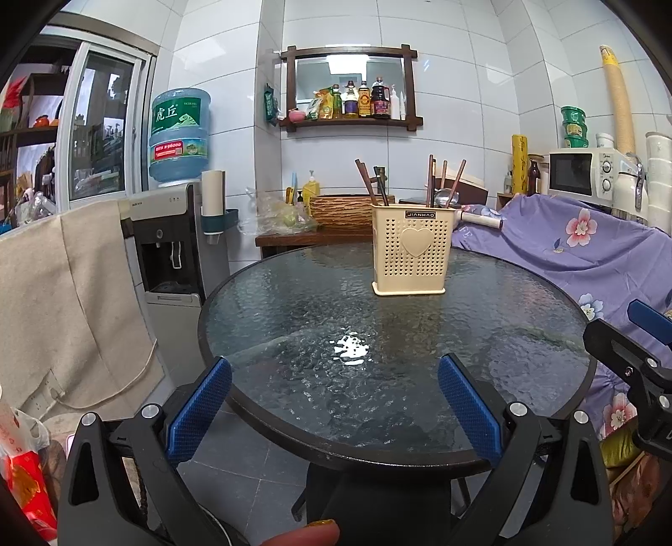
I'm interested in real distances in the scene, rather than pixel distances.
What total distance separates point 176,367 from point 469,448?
1.251 m

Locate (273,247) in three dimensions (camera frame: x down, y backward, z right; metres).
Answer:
(-0.152, -1.093, -0.272)

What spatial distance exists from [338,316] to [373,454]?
241mm

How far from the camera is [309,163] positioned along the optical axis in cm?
131.7

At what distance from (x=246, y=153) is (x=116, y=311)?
842mm

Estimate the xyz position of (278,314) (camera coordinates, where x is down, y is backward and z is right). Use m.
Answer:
(0.050, -0.398, -0.090)

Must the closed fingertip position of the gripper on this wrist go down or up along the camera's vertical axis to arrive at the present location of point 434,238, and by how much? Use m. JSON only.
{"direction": "up", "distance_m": 0.109}

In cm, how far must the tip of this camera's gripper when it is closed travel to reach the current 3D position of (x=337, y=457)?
10.7

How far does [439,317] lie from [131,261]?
1101 mm

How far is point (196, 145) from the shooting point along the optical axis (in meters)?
0.784

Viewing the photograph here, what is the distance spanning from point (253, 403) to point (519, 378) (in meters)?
0.289

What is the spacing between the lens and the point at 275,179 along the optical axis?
1241mm

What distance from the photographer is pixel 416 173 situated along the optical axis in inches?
51.06

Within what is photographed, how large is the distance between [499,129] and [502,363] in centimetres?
157.2

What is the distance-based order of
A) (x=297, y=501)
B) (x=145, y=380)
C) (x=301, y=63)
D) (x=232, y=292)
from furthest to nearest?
(x=301, y=63) > (x=145, y=380) > (x=297, y=501) > (x=232, y=292)

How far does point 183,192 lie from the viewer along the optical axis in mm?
732

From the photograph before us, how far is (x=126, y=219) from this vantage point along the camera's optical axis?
75.9 cm

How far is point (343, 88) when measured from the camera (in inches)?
44.08

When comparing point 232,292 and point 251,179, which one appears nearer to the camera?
point 232,292

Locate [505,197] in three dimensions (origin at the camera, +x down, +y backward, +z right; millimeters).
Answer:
(-501, -1214, 994)

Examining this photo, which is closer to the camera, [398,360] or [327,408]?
[327,408]

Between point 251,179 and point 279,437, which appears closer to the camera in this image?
point 279,437

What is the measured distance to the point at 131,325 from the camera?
811 mm

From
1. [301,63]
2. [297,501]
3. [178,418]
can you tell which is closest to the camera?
[178,418]

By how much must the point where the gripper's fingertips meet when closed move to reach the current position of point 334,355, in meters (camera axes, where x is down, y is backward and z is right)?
(0.051, -0.169, -0.002)

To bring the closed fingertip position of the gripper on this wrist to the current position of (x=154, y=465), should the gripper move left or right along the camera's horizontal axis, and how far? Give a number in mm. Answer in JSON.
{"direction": "left", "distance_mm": 49}

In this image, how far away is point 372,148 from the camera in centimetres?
126.6
